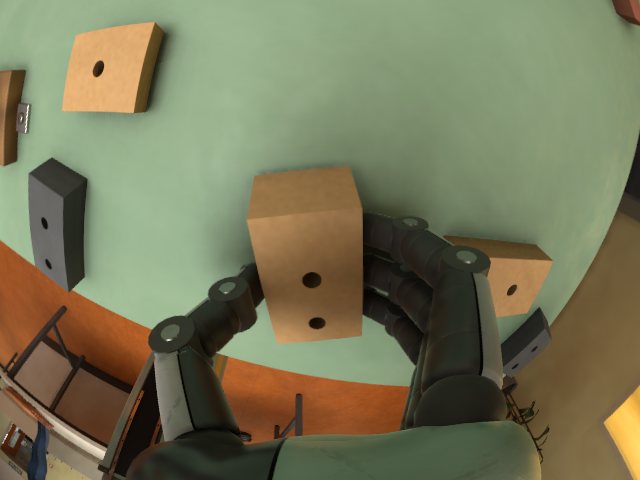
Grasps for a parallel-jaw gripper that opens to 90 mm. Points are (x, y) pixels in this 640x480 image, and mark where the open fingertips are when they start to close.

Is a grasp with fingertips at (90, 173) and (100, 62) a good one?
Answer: No

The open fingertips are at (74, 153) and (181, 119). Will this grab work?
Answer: No

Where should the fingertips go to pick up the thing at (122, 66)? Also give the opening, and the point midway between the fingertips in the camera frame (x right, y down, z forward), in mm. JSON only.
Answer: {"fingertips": [[106, 129], [130, 15]], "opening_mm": 71, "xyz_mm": [-115, -95, 88]}

